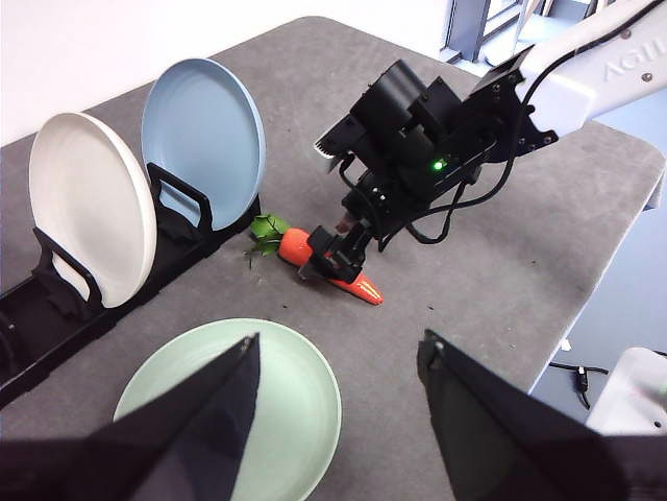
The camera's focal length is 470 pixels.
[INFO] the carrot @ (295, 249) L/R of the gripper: left
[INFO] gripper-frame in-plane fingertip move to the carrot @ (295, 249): 2.1 in to the left; 4.7 in down
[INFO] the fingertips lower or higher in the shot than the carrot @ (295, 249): lower
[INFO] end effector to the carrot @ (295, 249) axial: 15.9 in
